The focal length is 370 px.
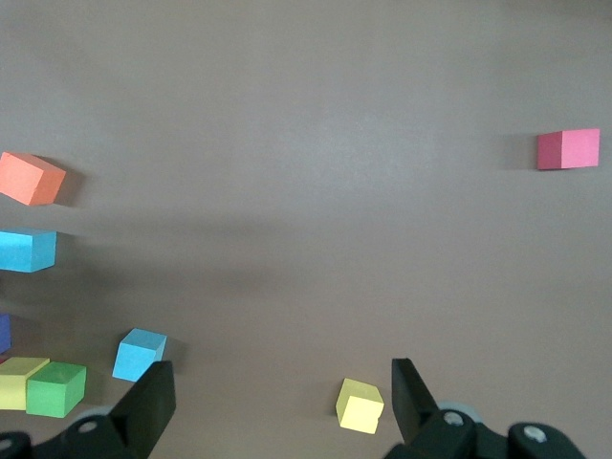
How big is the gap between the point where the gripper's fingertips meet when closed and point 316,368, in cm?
54.4

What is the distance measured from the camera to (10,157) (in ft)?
1.78

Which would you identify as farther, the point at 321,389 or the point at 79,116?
the point at 321,389

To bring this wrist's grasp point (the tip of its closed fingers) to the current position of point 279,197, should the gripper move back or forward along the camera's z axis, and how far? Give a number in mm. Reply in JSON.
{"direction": "forward", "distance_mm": 466}

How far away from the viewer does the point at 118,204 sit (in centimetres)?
61.9

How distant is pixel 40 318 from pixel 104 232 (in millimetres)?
193

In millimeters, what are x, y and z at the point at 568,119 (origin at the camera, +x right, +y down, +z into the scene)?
(450, -194, 633)

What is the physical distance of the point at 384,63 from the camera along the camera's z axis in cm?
61.0

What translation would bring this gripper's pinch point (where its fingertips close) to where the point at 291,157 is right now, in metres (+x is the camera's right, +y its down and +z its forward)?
(-0.018, -0.184, 0.458)

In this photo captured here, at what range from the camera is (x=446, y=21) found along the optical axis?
23.85 inches

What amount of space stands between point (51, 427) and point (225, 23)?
0.77 m

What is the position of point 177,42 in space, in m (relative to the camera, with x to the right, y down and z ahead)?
(-0.211, -0.304, 0.591)

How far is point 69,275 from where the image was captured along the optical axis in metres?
0.63

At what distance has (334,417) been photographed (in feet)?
2.25

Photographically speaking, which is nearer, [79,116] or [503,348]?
[79,116]

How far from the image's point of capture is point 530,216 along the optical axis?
0.65 metres

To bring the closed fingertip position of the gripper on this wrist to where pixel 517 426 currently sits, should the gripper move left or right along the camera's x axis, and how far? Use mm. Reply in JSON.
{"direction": "right", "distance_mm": 68}

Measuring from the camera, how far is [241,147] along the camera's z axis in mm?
616

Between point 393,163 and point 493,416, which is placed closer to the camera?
point 393,163

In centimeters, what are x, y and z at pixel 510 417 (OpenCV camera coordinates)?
(38.8, 35.8, 70.5)

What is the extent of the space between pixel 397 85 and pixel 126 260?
54.6 centimetres

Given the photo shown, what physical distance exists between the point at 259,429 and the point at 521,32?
0.83 meters

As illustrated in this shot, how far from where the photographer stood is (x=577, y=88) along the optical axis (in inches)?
24.69

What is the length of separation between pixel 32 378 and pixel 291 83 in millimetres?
639

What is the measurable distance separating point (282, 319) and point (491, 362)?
401mm
